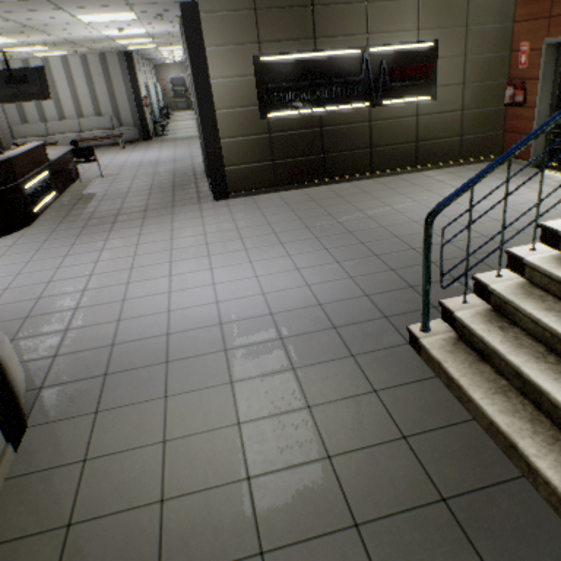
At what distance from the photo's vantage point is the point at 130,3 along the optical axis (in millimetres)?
7606

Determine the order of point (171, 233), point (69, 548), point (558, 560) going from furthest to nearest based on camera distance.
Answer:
1. point (171, 233)
2. point (69, 548)
3. point (558, 560)

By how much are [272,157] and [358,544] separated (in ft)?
25.3

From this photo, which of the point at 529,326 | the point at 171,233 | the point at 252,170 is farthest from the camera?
the point at 252,170

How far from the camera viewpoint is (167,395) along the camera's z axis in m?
3.63

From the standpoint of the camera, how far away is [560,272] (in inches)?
126

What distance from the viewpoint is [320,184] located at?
9400 millimetres

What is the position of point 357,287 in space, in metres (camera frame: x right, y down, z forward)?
(0.84, 0.08, 4.98)

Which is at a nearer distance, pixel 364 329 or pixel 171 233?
pixel 364 329

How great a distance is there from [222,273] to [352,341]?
226cm

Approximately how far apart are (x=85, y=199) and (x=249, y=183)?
3.85 metres

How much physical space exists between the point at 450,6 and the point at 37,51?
41.5 feet

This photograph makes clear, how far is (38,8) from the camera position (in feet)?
24.1

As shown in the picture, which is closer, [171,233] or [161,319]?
[161,319]

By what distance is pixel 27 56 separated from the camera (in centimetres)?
1661

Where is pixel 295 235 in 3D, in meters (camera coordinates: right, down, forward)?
(0.24, -0.63, 6.76)

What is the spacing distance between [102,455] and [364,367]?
1.95 meters

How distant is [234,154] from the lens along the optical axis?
350 inches

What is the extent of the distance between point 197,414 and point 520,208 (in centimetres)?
581

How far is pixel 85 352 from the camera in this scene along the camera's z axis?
438 centimetres

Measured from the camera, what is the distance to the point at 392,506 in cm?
245

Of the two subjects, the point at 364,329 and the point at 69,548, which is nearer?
the point at 69,548

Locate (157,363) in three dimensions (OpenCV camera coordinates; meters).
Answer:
(-1.04, 0.71, 4.07)
